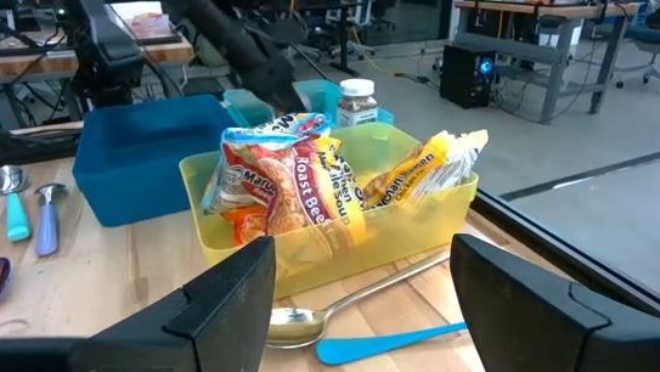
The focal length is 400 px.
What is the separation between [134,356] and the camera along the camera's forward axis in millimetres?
43

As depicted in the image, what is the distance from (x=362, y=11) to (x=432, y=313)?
5.22 meters

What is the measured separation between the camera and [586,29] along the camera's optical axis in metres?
3.54

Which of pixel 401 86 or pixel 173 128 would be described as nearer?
pixel 173 128

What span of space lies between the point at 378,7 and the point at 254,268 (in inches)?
224.97

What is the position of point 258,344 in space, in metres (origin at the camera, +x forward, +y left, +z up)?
(0.088, 0.016, -0.036)

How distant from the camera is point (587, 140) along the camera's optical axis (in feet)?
8.88

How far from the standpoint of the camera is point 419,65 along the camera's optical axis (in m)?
4.70

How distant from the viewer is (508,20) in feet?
10.90

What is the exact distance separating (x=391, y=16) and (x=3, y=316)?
5.68 m

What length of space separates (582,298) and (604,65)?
12.490 feet

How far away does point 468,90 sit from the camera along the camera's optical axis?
10.857 ft

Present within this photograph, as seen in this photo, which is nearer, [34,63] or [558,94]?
[34,63]

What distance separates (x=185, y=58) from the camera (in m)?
1.58

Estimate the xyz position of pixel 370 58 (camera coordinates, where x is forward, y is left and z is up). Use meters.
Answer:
(5.057, -0.513, 1.621)

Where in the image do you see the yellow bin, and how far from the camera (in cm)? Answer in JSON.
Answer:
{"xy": [349, 235], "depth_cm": 31.9}

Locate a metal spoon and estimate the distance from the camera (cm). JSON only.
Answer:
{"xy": [295, 327], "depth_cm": 28.1}

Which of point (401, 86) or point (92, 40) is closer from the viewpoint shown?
point (92, 40)

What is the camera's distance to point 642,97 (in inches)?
137.17
